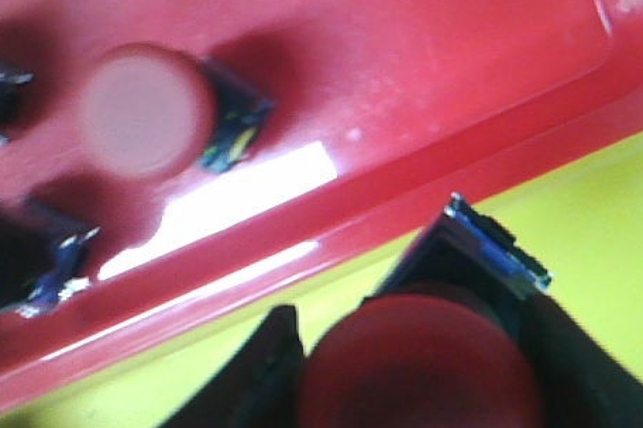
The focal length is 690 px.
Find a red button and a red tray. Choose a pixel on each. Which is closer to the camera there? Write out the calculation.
Red button: pixel (420, 407), depth ~ 9.1 cm
Red tray: pixel (456, 17), depth ~ 25.7 cm
Depths: 9.1 < 25.7
Answer: red button
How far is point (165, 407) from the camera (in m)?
0.274
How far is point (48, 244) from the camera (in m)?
0.239
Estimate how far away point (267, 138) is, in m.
0.262
